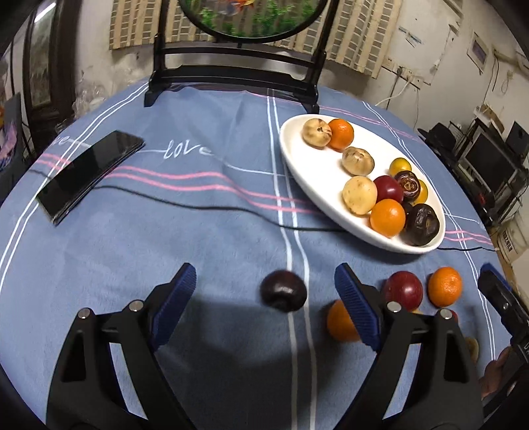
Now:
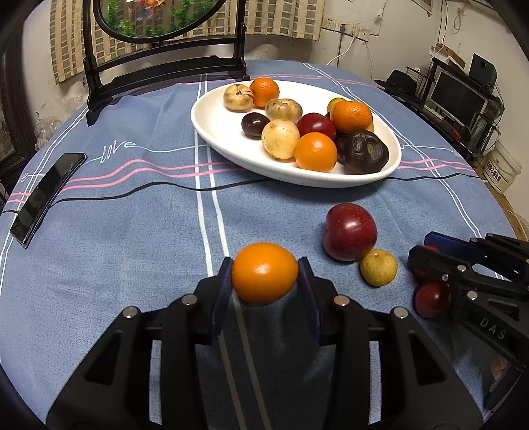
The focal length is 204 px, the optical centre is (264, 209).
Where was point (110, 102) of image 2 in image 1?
[169, 88]
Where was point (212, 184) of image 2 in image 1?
[295, 224]
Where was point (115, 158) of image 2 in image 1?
[185, 161]
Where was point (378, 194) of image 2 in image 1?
[420, 260]
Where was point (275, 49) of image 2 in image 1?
[332, 76]
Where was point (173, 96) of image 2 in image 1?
[242, 105]
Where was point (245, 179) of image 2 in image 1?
[325, 226]
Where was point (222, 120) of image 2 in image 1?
[302, 153]
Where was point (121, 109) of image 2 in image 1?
[185, 102]
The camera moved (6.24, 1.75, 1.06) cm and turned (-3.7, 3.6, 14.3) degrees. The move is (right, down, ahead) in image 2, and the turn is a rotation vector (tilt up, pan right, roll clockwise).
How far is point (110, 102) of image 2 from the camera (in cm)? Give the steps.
Match in image 1: (169, 88)
Lens distortion: too large to triangulate
Depth: about 33.0 cm
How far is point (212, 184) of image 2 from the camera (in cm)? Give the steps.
Match in image 1: (295, 224)
Lens distortion: small
With the camera's turn undone = (295, 224) rotated by (3.7, -3.6, -14.3) degrees = (283, 204)
Shift in x = 283 - 212 = 71 px
Pixels from centre = 283 - 264 = 19 px
Depth = (focal length * move right - pixels from centre * move ahead) / shift = (204 * 6.24 - 19 * 1.06) / 71 = (1272.96 - 20.14) / 71 = 1252.82 / 71 = 17.6 cm
